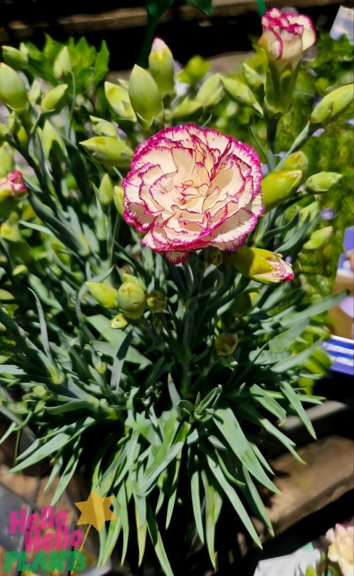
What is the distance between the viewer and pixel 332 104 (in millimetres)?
352

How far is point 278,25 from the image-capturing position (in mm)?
311

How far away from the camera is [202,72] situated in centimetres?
53

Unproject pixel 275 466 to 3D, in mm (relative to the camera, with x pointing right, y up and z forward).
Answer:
(123, -222, 627)

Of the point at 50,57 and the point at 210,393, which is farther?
the point at 50,57

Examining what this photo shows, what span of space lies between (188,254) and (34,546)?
0.32 m

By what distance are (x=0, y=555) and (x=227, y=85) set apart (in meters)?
0.49

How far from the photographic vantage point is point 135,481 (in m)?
0.42

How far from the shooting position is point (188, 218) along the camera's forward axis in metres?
0.27

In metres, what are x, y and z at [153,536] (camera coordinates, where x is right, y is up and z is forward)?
(-0.02, -0.21, 0.42)

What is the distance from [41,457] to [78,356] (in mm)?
84

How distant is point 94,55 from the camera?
620mm

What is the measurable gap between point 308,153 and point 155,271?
307 millimetres

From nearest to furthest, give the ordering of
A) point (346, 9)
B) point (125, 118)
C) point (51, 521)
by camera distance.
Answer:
point (125, 118) < point (51, 521) < point (346, 9)

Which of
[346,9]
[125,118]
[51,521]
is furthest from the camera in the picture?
[346,9]

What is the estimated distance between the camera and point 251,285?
1.57ft

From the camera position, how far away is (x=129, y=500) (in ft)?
1.37

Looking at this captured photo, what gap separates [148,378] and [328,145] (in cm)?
43

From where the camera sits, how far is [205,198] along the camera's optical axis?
281 millimetres

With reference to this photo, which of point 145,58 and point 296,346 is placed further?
point 296,346

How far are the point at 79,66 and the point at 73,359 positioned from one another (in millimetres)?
367

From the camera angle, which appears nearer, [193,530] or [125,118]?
[125,118]

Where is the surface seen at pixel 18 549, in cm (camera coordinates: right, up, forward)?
(-15, -25, 49)
